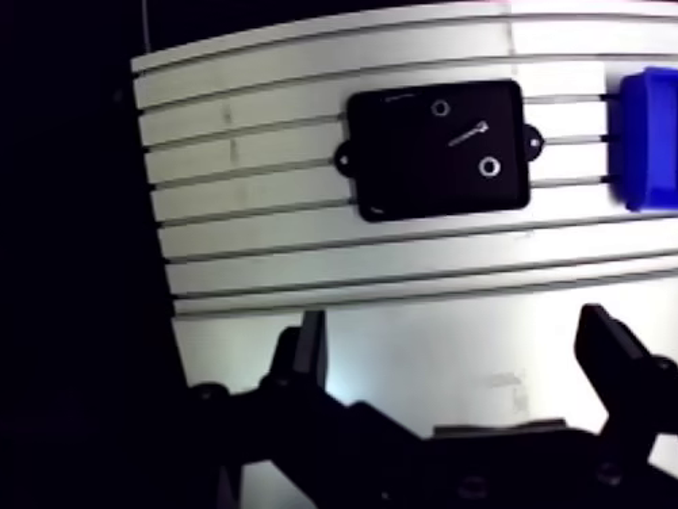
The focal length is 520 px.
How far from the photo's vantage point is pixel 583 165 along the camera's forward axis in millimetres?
565

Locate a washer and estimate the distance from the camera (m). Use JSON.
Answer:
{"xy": [489, 169], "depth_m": 0.576}

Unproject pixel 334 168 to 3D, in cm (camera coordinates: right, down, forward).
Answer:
(-0.5, -10.1, 60.8)

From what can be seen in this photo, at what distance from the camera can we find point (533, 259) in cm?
60.2

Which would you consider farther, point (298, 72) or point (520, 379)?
point (520, 379)

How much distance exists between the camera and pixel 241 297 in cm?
66.9

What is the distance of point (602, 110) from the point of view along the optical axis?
54.5 centimetres

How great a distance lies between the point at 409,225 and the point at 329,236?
0.318ft

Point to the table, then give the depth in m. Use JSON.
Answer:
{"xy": [267, 244], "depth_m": 0.643}

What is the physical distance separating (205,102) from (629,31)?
20.90 inches

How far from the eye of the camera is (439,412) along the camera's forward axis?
65.6cm

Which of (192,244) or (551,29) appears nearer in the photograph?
(551,29)

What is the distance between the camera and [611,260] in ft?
1.93

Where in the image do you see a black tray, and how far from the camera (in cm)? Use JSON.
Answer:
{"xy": [401, 183], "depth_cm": 59.2}

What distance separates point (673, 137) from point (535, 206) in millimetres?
207

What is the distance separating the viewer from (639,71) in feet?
1.73

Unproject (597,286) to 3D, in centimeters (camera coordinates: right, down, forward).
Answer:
(32.4, 4.0, 59.6)

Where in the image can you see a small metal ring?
(439,107)

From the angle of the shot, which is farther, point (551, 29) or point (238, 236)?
point (238, 236)

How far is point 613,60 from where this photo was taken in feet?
1.74

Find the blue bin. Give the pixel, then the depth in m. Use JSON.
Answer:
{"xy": [632, 142], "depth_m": 0.521}

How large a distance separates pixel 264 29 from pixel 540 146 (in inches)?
13.95
